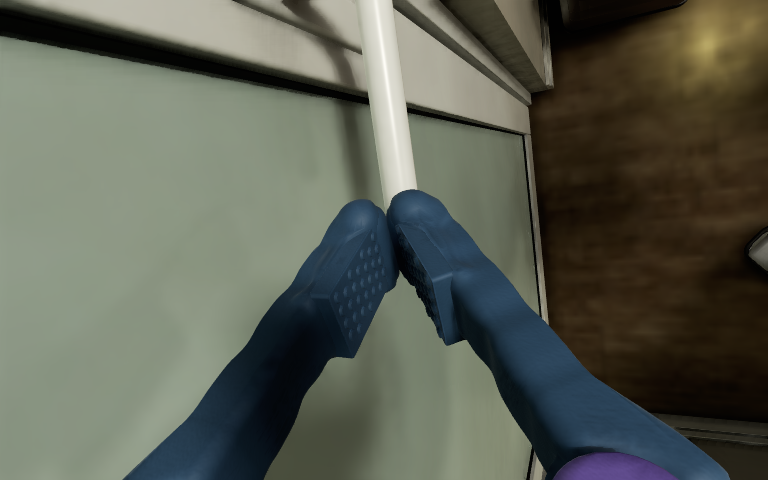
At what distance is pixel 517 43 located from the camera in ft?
2.118

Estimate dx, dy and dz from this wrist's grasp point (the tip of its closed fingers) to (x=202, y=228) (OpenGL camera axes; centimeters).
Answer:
(-7.6, 0.2, -3.7)

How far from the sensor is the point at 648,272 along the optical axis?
1139mm

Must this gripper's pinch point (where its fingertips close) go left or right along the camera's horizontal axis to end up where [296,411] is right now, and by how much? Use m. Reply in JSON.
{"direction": "left", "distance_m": 0.022}

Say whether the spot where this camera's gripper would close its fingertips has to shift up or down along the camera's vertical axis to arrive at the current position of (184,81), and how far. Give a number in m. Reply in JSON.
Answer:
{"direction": "up", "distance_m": 0.060}

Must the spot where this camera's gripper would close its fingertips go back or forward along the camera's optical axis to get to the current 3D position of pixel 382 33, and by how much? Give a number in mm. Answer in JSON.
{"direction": "forward", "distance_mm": 39}

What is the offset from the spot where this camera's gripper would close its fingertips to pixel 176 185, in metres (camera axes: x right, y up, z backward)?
(-0.082, 0.018, -0.027)

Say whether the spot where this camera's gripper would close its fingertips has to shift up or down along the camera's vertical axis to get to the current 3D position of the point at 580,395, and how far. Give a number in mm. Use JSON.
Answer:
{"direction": "down", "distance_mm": 26}

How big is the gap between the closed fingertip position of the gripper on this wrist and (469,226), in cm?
43.4

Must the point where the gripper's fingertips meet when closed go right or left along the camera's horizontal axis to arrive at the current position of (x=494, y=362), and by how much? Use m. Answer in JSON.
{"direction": "right", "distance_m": 0.018}

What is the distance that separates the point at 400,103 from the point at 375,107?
0.035 ft

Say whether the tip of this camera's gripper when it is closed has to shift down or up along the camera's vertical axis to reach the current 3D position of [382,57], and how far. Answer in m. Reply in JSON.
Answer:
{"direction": "up", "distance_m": 0.073}

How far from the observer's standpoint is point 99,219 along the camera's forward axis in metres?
0.137

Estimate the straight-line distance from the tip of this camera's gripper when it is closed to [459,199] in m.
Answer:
0.399

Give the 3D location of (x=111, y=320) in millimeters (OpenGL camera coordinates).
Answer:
(-87, -26, -138)

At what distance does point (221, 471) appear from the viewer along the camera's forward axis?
0.073m

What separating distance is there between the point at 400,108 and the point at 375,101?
0.036 ft

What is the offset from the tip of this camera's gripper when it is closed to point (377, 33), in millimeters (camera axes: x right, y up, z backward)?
(-6, 82, -39)

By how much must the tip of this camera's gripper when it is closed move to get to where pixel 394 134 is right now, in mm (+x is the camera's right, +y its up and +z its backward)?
(1, 42, -45)

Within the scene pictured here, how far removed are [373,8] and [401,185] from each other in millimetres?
72
